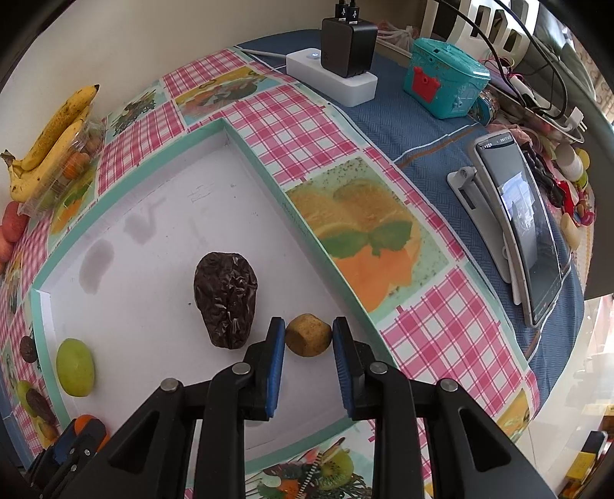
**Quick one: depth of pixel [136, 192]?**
6.3 in

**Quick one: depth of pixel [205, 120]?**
7.4 in

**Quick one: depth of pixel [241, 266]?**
4.8 in

